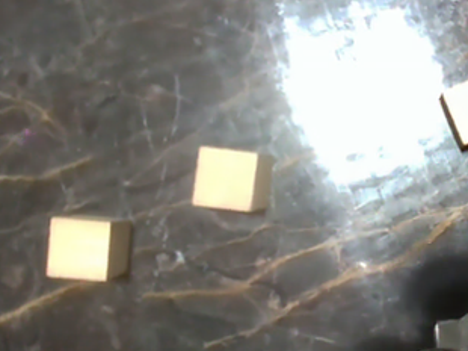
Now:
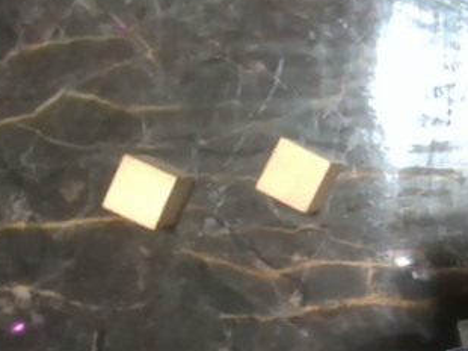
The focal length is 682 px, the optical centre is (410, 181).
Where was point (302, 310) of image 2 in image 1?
[284, 311]
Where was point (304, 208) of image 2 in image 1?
[247, 207]
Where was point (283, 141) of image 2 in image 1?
[203, 149]
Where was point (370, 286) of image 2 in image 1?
[342, 263]
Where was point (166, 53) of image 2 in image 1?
[61, 109]
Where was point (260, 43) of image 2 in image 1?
[149, 66]
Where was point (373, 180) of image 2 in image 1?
[309, 160]
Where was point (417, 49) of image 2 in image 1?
[304, 19]
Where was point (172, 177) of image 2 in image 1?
[106, 223]
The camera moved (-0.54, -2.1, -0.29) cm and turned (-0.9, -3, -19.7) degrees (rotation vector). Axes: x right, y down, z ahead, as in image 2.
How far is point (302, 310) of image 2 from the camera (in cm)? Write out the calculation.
In image 1: (284, 311)
Lens distortion: small
Corrected for the turn = (284, 311) rotated by (0.9, 3, 19.7) degrees = (286, 256)
Shift in y = 256 - 310 = -54 px
Pixels from centre = 256 - 181 = 75 px
Depth = (focal length * move down - pixels from centre * move ahead) / shift = (682 * (-2.1) - 75 * (-0.29)) / (-54) = (-1432.2 - (-21.75)) / (-54) = -1410.45 / (-54) = 26.1 cm
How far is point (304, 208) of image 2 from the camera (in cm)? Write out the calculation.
In image 1: (247, 207)
Lens distortion: small
Corrected for the turn = (247, 207) rotated by (0.9, 3, 19.7) degrees = (286, 146)
Shift in y = 146 - 208 = -62 px
Pixels from centre = 146 - 181 = -35 px
Depth = (focal length * move down - pixels from centre * move ahead) / shift = (682 * (-2.1) - (-35) * (-0.29)) / (-62) = (-1432.2 - 10.15) / (-62) = -1442.35 / (-62) = 23.3 cm
